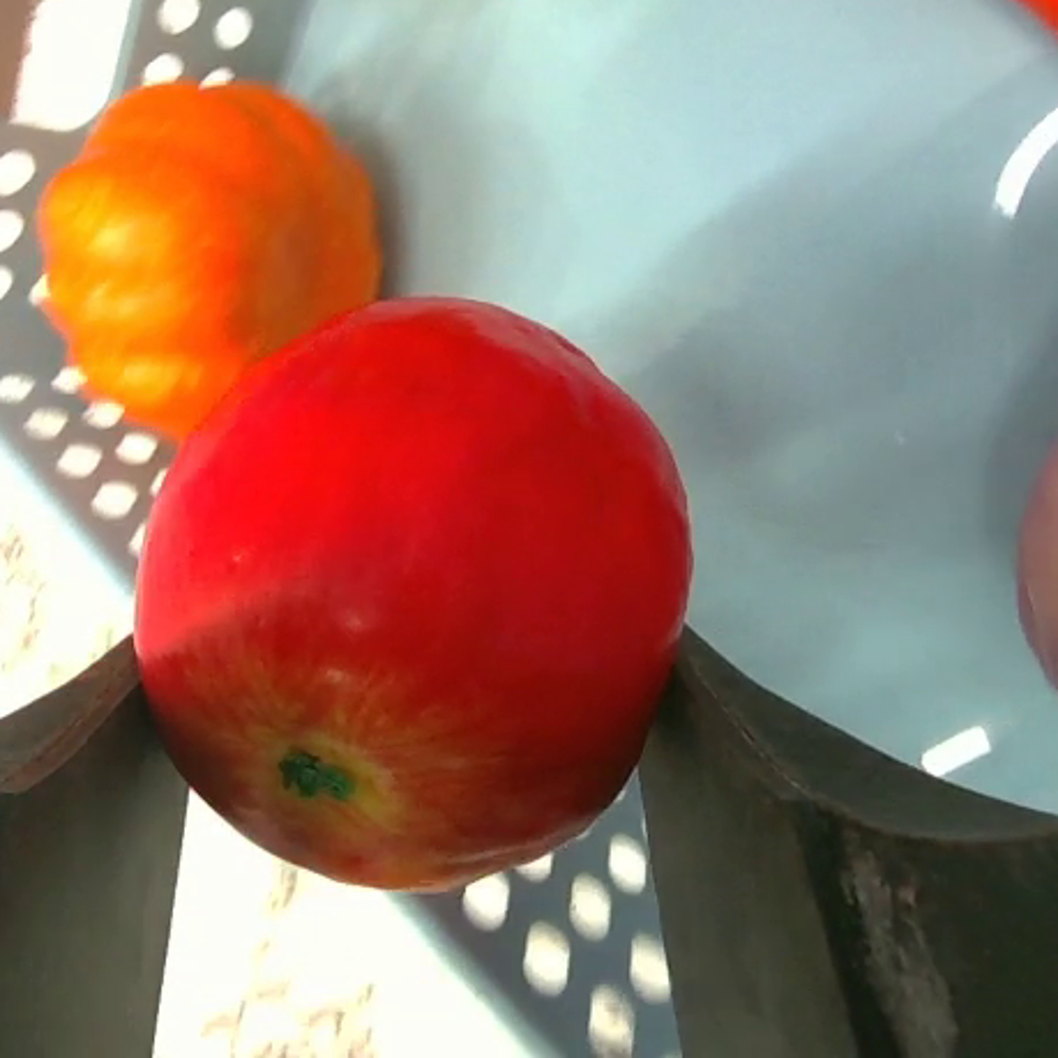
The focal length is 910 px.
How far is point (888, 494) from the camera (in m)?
0.174
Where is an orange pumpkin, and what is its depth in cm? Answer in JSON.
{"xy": [208, 227], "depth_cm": 18.1}
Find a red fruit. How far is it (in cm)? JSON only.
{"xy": [418, 561], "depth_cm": 9.4}
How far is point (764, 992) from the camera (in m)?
0.080
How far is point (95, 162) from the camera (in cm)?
18.2
